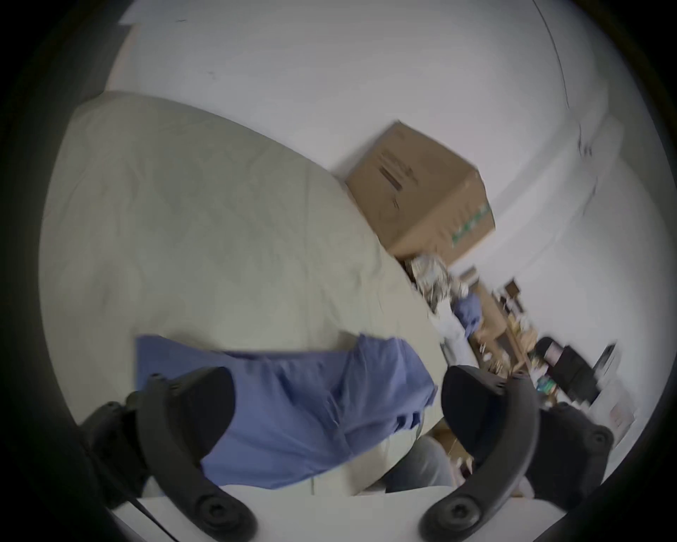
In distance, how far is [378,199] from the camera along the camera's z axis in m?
0.89

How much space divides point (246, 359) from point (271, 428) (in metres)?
0.08

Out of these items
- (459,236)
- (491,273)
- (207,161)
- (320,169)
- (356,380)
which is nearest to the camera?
(356,380)

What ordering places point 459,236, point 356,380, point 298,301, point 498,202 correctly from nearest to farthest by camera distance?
point 356,380, point 298,301, point 459,236, point 498,202

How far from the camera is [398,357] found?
0.988 ft

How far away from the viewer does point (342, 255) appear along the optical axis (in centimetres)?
51.1

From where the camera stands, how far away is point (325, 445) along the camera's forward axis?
17.7 centimetres

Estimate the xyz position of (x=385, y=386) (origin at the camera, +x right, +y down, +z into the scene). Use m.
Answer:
(0.067, 0.167, 0.254)

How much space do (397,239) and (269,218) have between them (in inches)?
21.02

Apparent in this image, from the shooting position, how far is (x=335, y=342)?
31.2 centimetres

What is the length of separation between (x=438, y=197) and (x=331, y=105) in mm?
670

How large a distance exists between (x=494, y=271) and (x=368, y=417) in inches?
109.91

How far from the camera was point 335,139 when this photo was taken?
0.91m

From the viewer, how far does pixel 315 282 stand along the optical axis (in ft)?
1.22

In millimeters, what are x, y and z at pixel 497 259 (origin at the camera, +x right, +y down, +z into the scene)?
(2125, -163, 2130)

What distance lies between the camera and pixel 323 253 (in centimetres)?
45.6

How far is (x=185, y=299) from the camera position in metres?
0.19

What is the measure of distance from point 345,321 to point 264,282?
161 millimetres

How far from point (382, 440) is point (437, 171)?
859 millimetres

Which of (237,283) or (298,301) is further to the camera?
(298,301)

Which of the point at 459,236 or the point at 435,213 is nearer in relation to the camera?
the point at 435,213

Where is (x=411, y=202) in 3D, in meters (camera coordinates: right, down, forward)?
(0.295, -0.283, 0.752)

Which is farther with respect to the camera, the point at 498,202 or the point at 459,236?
the point at 498,202
